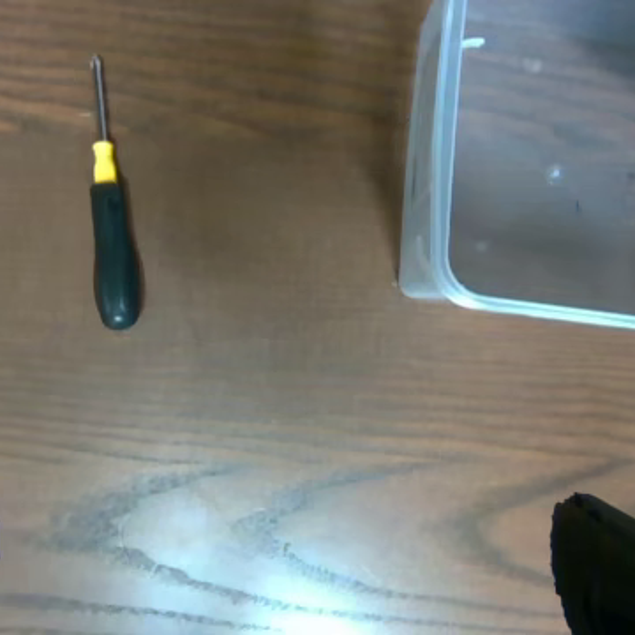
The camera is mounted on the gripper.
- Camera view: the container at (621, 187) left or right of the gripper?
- right
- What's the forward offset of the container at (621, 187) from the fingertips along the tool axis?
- 26.0 cm
